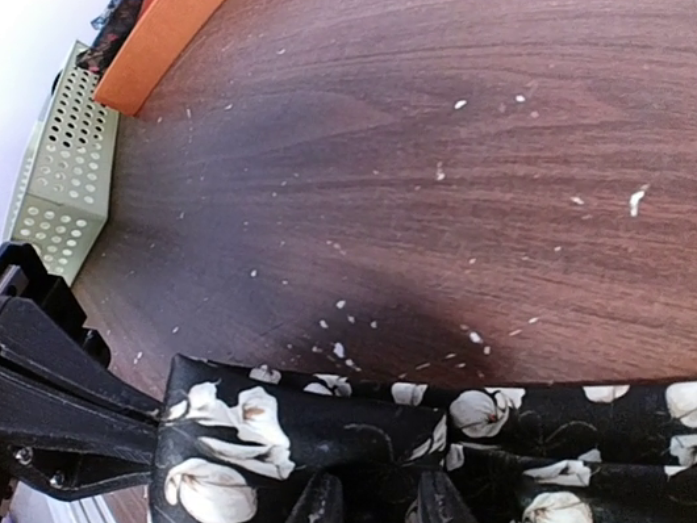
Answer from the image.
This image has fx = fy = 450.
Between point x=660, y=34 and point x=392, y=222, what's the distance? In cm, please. 10.4
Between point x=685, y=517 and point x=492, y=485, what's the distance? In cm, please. 4.7
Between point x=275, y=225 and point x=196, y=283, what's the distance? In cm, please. 6.5
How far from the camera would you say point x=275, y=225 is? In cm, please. 18.7
